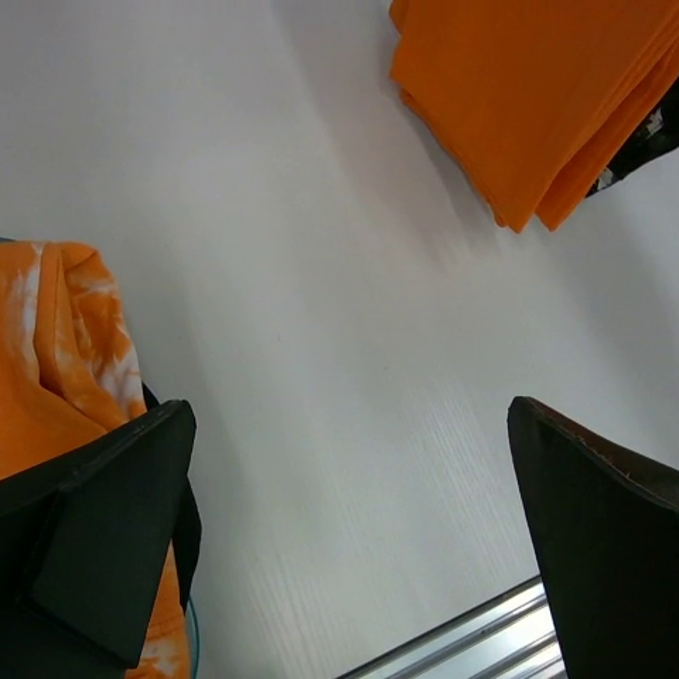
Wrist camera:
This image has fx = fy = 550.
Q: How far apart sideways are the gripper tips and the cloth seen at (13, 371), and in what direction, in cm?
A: 19.2 to the left
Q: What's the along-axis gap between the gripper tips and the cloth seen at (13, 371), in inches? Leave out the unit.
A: 4.1
